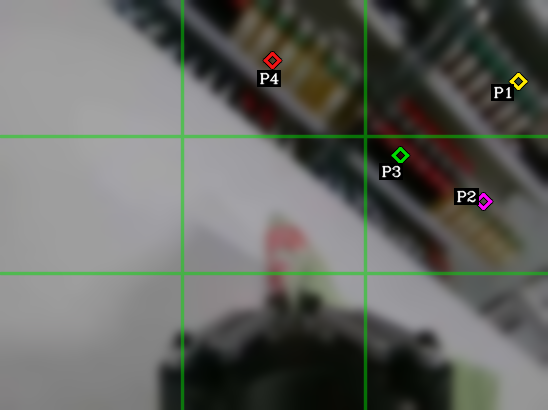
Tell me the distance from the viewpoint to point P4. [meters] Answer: Around 1.17 metres.
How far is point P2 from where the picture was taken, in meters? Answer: It's about 1.40 metres away.
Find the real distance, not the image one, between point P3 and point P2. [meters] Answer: The distance is about 0.39 metres.
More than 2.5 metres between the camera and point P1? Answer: No.
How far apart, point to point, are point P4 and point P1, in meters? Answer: Approximately 0.82 metres.
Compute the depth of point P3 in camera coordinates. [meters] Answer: 1.32 metres, roughly.
